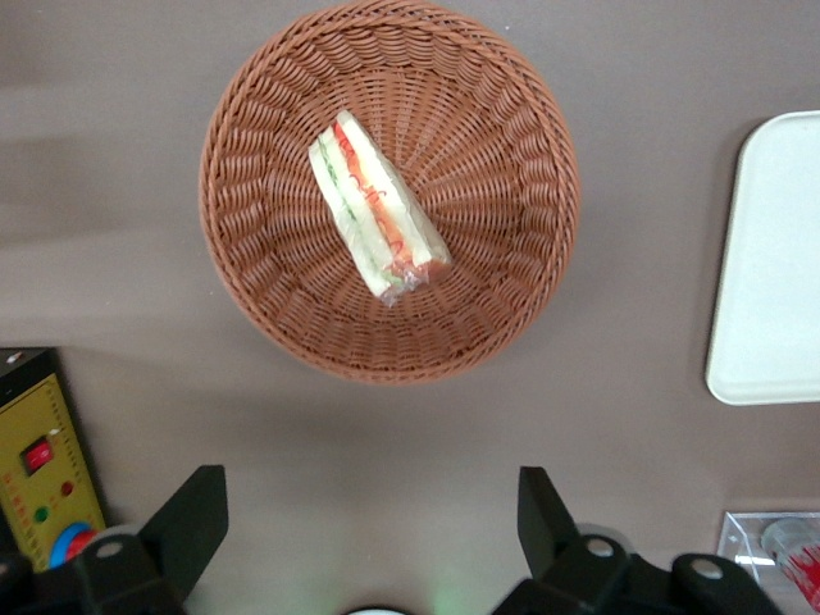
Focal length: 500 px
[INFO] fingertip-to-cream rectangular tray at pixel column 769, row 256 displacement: 33.0cm right, 5.6cm up, 28.6cm forward
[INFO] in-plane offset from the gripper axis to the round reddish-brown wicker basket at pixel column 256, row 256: 12.1cm left, 5.7cm up
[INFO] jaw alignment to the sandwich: 1.2cm left, 9.2cm up
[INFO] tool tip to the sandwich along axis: 19.2cm
